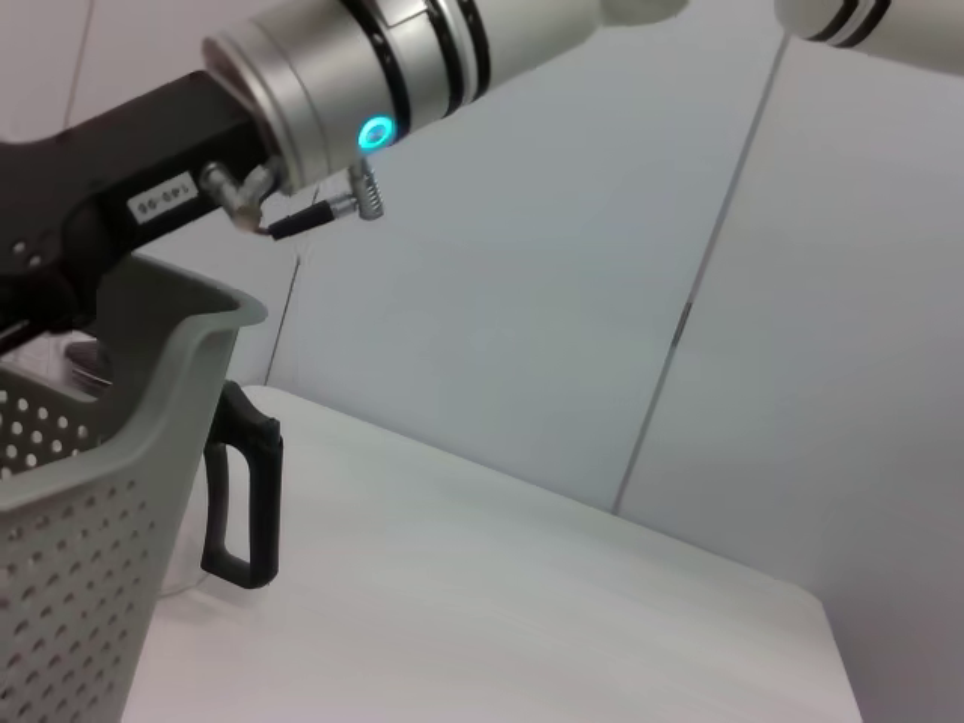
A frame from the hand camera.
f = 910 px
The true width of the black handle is 38 mm.
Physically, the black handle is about 103 mm in length.
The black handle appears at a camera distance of 476 mm.
